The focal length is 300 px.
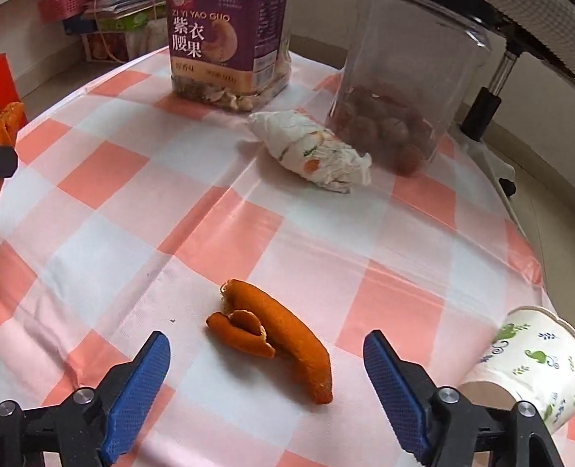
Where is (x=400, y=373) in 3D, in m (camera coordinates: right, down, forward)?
(0.036, 0.042, 0.081)

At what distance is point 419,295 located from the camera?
0.16m

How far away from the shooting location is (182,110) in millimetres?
237

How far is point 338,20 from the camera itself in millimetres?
853

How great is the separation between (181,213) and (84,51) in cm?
136.4

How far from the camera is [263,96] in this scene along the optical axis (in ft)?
0.81

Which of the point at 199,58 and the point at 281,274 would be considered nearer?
the point at 281,274

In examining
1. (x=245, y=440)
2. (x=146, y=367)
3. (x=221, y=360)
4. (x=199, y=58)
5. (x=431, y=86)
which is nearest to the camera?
(x=146, y=367)

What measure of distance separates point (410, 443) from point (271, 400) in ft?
0.24

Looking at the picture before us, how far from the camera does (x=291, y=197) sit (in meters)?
0.19

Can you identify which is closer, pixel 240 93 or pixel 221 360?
pixel 221 360

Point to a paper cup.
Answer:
[536,369]

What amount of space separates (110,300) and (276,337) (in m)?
0.09

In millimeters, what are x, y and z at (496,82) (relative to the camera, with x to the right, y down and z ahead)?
(409, -303, 423)

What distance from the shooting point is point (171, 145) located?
0.21m

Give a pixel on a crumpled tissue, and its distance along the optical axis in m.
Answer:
(313, 155), 0.182 m

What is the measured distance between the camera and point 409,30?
14.9 cm

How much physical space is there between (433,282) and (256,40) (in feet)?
0.68

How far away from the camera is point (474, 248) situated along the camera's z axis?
0.19m

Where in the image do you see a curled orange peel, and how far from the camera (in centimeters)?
(274, 340), 12.3 centimeters
